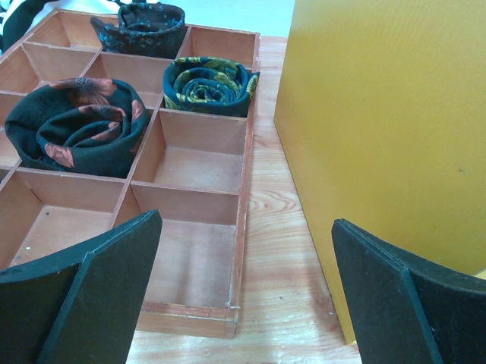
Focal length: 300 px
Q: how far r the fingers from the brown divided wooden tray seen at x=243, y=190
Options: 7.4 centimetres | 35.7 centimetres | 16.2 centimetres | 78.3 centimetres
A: 7.4 centimetres
